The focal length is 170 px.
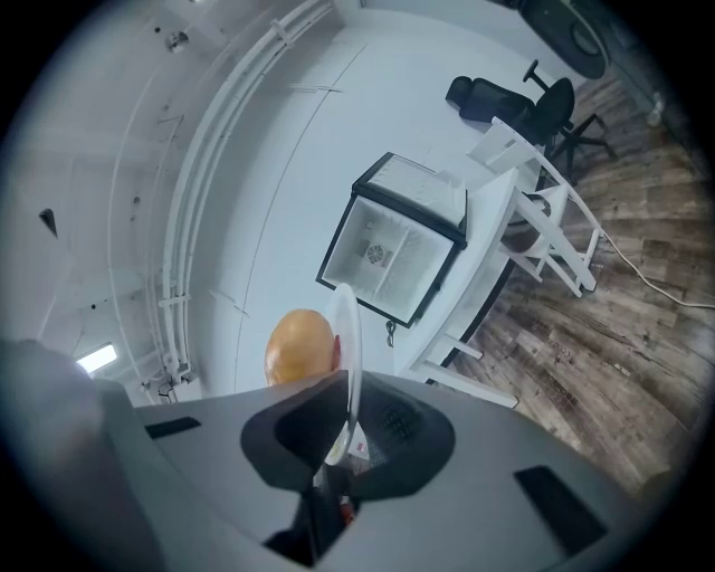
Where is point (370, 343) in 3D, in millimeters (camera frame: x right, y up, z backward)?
(150, -509, -1471)

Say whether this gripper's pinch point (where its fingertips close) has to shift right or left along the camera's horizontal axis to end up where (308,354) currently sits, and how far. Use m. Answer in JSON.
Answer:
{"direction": "left", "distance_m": 0.031}

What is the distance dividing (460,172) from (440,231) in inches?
39.31

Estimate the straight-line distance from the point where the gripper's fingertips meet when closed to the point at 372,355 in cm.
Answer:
151.7

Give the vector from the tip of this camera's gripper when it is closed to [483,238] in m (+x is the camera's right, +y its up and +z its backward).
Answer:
(0.441, 0.216, -0.368)

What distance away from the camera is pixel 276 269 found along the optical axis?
1.54 m

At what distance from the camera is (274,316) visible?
1.65m

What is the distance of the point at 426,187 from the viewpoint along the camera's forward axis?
64.6 centimetres

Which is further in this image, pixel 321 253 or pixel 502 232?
pixel 321 253

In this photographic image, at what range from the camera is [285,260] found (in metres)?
1.50

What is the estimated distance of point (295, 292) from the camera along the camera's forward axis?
5.096 ft

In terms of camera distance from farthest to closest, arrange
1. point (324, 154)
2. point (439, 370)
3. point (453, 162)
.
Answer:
point (324, 154) → point (453, 162) → point (439, 370)

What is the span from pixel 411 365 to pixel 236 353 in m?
2.25

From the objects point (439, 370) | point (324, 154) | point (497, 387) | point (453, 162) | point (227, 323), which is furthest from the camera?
point (227, 323)

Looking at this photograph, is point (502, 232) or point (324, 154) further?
point (324, 154)

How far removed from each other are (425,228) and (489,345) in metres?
1.06

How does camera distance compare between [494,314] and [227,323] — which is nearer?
[494,314]

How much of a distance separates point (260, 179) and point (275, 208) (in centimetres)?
35.9

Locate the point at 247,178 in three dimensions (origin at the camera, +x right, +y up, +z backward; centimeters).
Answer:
(-107.1, 110.0, -137.0)

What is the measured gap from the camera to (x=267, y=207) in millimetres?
1411

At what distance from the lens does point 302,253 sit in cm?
146.2

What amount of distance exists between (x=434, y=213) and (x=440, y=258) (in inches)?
7.24

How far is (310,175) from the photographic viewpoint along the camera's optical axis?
129.6cm

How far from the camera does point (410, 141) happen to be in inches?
42.67

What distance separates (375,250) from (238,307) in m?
1.73

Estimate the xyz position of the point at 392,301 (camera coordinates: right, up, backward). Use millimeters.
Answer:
(208, -76, -884)

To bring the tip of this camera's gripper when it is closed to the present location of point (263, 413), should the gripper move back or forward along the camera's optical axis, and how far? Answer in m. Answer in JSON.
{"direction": "back", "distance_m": 0.055}
